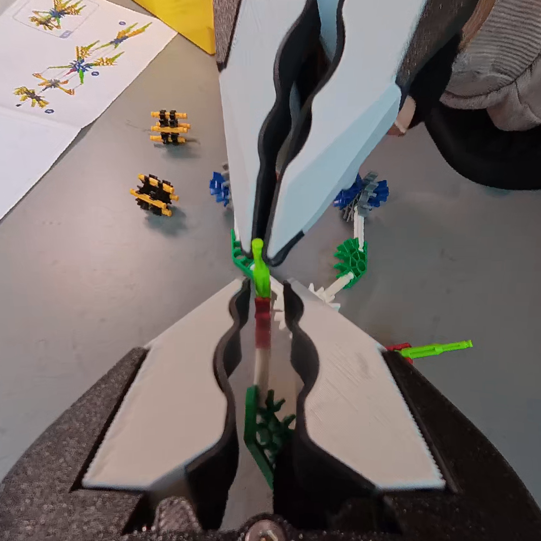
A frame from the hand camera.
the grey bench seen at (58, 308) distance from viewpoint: 20 cm
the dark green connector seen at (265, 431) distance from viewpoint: 13 cm
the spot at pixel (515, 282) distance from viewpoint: 24 cm
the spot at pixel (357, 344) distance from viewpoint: 10 cm
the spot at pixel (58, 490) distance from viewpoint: 6 cm
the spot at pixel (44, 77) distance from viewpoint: 33 cm
